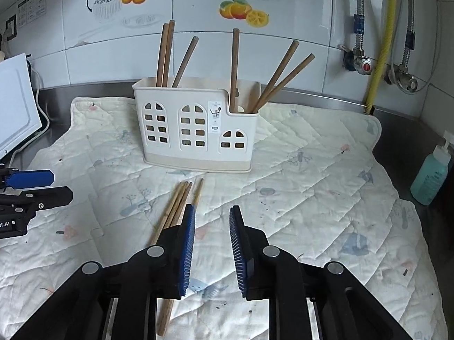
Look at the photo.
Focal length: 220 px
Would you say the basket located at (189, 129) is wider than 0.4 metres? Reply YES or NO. NO
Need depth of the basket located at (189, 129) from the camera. 0.324 metres
